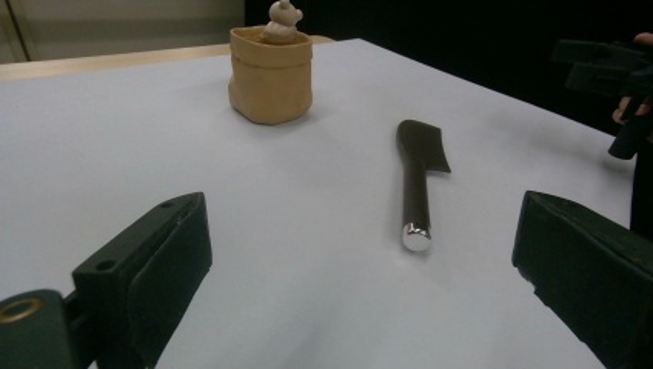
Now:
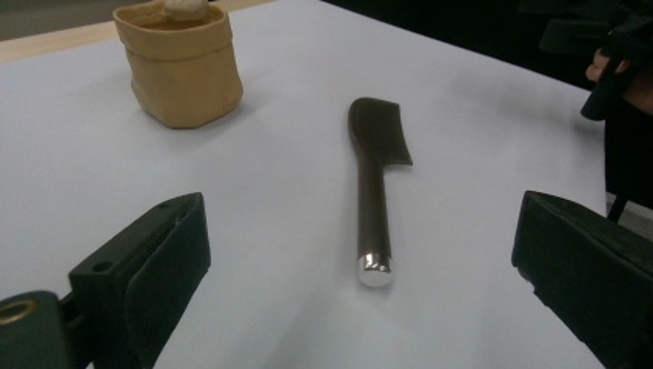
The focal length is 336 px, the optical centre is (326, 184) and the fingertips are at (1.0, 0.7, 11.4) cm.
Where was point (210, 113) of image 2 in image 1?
[285, 114]
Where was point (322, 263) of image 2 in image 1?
[372, 230]
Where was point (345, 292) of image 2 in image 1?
[389, 253]
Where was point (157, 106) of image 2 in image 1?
[247, 104]
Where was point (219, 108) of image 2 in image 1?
[293, 112]
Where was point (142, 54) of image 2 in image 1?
[246, 60]
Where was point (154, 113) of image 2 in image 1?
[243, 109]
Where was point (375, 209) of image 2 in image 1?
[418, 194]
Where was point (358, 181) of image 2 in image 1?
[403, 178]
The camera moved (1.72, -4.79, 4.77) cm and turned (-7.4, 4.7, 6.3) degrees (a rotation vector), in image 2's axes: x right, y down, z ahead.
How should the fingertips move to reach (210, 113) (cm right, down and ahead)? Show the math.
Same point in image 1: (285, 114)
Lens distortion: small
Without the rotation = (285, 114) rotated by (7.4, -4.7, -6.3) degrees = (244, 73)
Disparity in y = 73 - 113 = -40 px
Pixels from centre = 73 - 184 = -111 px
Depth = (focal length * move down - pixels from centre * move ahead) / disparity = (336 * (-4.79) - (-111) * 4.77) / (-40) = (-1609.44 - (-529.47)) / (-40) = -1079.97 / (-40) = 27.0 cm
Right of the camera = (x - centre x) * depth / focal length = (210 - 326) * 27.0 / 336 = -9.3 cm
Down from the camera = (y - centre y) * depth / focal length = (113 - 184) * 27.0 / 336 = -5.7 cm
Offset = (right, down, depth) - fingertips = (-9.3, -5.7, 27.0) - (1.0, 0.7, 11.4) = (-10.3, -6.4, 15.6) cm
Between the fingers? no
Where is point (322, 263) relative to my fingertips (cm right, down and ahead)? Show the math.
Same point in image 1: (372, 230)
Lens distortion: small
Without the rotation = (372, 230) rotated by (7.4, -4.7, -6.3) degrees = (346, 182)
Disparity in y = 182 - 263 = -81 px
Pixels from centre = 182 - 184 = -2 px
Depth = (focal length * move down - pixels from centre * move ahead) / disparity = (336 * (-4.79) - (-2) * 4.77) / (-81) = (-1609.44 - (-9.54)) / (-81) = -1599.9 / (-81) = 19.8 cm
Right of the camera = (x - centre x) * depth / focal length = (322 - 326) * 19.8 / 336 = -0.2 cm
Down from the camera = (y - centre y) * depth / focal length = (263 - 184) * 19.8 / 336 = 4.7 cm
Offset = (right, down, depth) - fingertips = (-0.2, 4.7, 19.8) - (1.0, 0.7, 11.4) = (-1.2, 4.0, 8.4) cm
Between the fingers? no
